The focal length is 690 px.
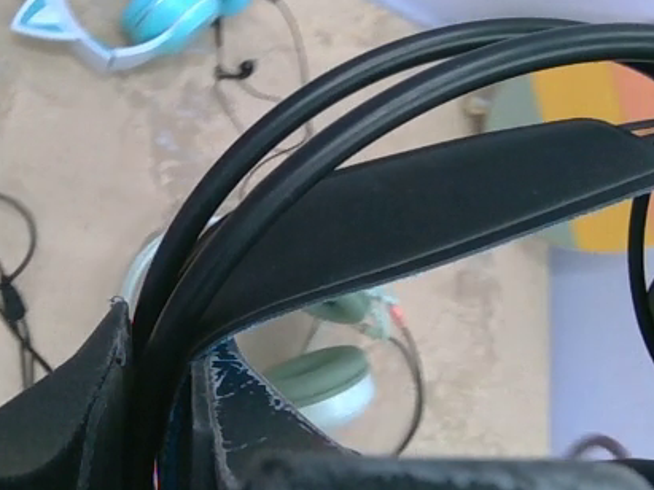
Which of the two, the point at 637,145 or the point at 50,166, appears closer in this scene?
the point at 637,145

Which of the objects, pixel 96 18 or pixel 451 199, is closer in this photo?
pixel 451 199

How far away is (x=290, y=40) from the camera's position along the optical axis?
70.4 centimetres

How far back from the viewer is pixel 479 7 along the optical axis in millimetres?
830

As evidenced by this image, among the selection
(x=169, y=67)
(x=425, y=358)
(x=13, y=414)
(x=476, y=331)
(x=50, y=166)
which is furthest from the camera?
(x=476, y=331)

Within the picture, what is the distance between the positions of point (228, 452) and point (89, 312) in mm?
491

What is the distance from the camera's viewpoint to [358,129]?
0.351 feet

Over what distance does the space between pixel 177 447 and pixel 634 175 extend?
0.290 ft

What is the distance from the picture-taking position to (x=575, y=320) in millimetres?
962

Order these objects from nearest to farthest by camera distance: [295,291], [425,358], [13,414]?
1. [13,414]
2. [295,291]
3. [425,358]

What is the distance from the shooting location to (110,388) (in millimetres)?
96

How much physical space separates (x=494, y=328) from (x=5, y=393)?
0.577 meters

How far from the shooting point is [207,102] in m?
0.628

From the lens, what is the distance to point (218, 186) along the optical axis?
119 mm

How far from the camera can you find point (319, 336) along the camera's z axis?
686mm

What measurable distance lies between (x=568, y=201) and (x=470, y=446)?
0.740 m

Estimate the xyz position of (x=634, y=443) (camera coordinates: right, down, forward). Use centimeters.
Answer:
(34.9, 22.8, 87.8)

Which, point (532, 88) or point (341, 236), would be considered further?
point (532, 88)

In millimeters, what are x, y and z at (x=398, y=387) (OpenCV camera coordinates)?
(70, 148, 750)

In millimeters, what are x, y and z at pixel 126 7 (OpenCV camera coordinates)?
(-168, -199, 543)

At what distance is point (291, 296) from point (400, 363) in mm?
664

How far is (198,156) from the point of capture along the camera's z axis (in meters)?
0.615

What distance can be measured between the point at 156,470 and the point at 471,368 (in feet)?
2.460
